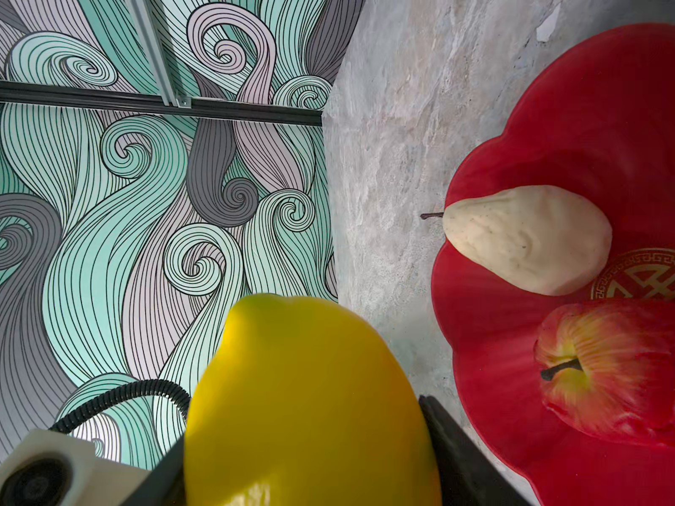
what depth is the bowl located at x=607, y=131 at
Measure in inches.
6.5in.
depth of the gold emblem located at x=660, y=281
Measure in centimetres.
16.5cm.
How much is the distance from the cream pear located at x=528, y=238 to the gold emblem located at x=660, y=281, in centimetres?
6.9cm.
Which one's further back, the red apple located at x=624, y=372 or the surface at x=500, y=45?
The surface at x=500, y=45.
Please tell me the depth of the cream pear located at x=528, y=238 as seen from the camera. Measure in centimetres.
17.3cm.
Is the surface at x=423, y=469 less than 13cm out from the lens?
Yes.
